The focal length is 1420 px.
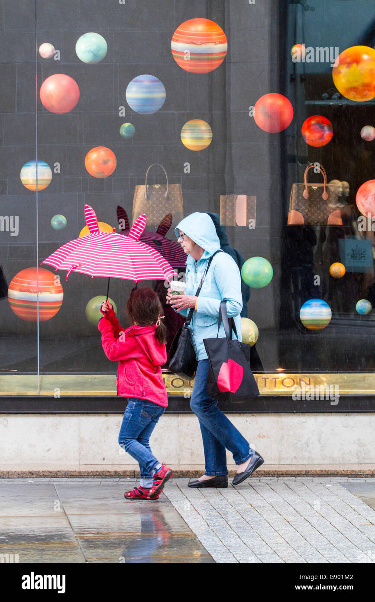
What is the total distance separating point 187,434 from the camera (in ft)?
37.9

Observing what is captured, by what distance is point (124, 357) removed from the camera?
9922 millimetres

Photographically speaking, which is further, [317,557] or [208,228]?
[208,228]

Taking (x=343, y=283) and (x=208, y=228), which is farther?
(x=343, y=283)

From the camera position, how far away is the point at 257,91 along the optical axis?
1251 centimetres

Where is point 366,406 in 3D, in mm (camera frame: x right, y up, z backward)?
(1477, -868, -11672)

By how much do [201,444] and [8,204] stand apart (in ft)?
9.13

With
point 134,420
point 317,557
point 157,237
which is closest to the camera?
point 317,557

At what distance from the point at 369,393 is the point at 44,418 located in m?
2.70

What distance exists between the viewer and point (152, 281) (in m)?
12.6

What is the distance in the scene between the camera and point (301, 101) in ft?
41.3

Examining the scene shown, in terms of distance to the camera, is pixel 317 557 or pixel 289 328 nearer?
pixel 317 557

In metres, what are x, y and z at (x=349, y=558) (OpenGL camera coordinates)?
(0.87, -1.39, -7.66)

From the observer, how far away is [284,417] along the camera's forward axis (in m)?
11.6

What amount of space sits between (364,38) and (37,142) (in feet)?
9.93

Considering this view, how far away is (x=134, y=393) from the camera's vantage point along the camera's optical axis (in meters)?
9.82

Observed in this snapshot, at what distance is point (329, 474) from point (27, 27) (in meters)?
4.65

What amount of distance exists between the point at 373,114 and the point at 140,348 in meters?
3.83

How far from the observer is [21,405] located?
11.7 meters

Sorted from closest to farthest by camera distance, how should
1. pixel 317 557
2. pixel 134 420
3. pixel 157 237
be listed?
pixel 317 557 → pixel 134 420 → pixel 157 237

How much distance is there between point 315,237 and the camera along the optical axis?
1266 centimetres

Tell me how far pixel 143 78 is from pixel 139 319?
3.41 m

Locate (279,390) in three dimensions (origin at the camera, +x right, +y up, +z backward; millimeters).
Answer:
(779, -757, -11953)
